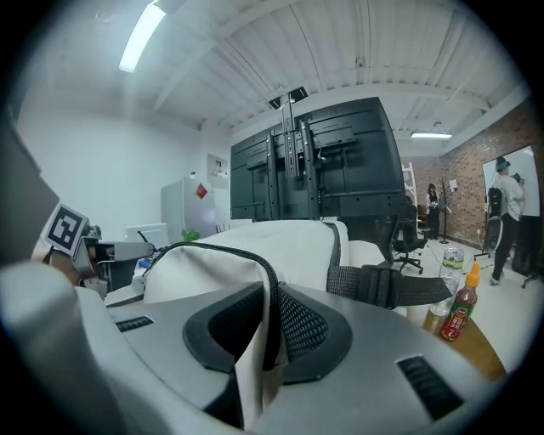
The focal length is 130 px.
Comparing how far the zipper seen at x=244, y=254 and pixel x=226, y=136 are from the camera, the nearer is the zipper seen at x=244, y=254.
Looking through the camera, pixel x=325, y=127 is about 57.1cm away.
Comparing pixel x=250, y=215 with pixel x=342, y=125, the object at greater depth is pixel x=250, y=215.
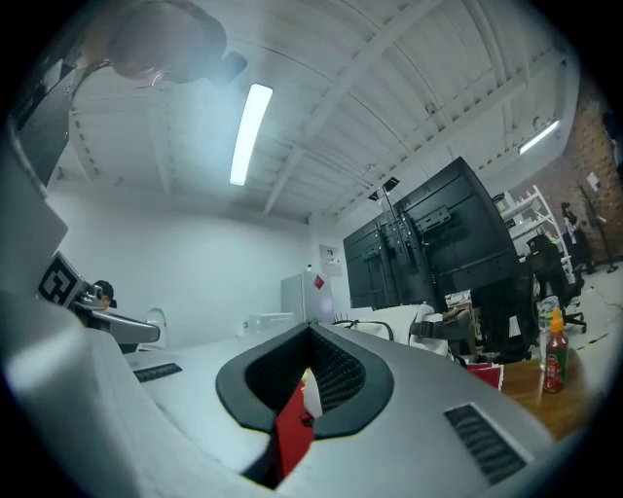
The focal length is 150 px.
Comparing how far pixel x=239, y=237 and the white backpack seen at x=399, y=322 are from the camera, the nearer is the white backpack seen at x=399, y=322.
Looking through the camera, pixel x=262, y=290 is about 210.4cm away.
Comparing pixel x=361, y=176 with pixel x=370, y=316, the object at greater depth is pixel x=361, y=176.
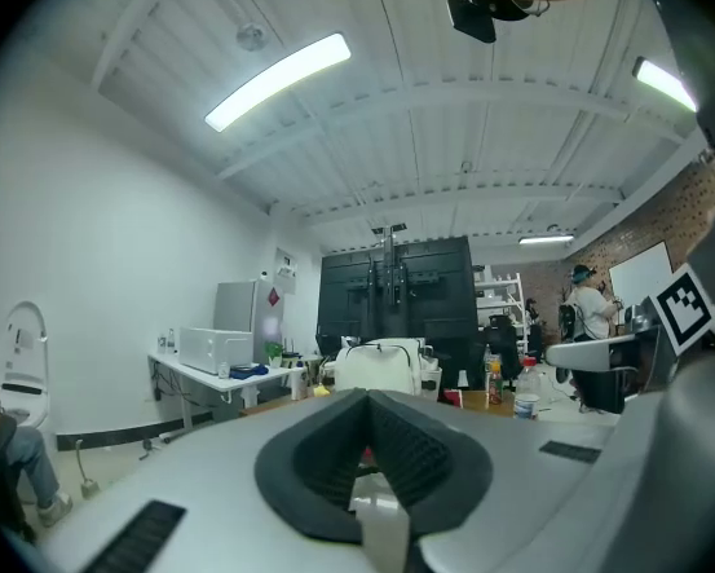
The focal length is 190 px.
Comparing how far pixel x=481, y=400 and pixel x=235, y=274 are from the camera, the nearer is pixel x=481, y=400.
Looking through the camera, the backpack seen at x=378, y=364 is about 66.6cm away.
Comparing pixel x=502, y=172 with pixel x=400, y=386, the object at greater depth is pixel x=502, y=172.
